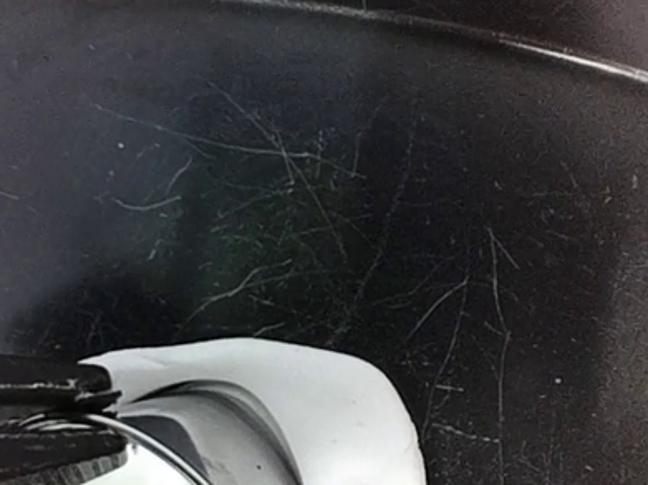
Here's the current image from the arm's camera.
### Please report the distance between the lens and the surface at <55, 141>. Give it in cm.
16.8 centimetres.

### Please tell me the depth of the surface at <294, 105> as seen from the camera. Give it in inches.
6.0 inches.

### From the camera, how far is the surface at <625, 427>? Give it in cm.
12.5 centimetres.

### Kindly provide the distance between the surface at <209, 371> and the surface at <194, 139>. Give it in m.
0.067 metres.

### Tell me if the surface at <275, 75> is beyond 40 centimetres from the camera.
No.

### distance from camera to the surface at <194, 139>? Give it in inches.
6.2 inches.

